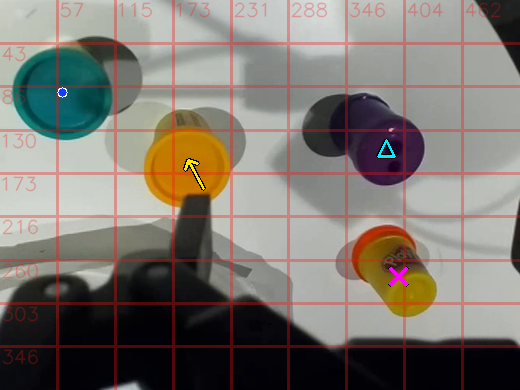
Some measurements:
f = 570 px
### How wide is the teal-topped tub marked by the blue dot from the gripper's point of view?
About 5.1 cm, judging by the image.

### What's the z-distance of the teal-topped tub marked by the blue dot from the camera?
I'd estimate 30.7 cm.

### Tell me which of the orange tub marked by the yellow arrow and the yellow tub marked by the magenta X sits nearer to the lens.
Closer: the orange tub

